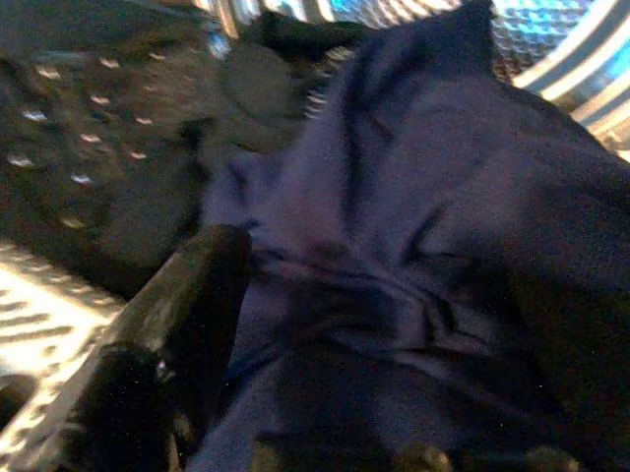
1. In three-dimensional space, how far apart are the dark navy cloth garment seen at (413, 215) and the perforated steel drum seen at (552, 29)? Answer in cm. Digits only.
45.6
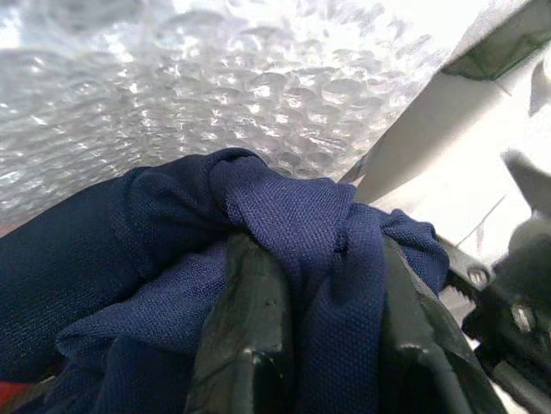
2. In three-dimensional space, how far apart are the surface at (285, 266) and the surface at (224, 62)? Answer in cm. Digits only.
4.7
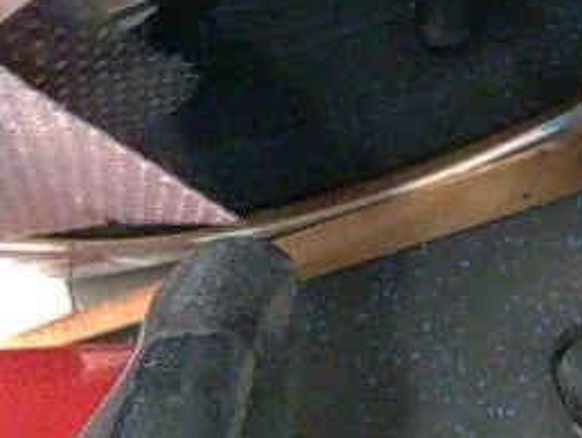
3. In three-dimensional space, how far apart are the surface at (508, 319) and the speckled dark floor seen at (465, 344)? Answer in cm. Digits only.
4.0
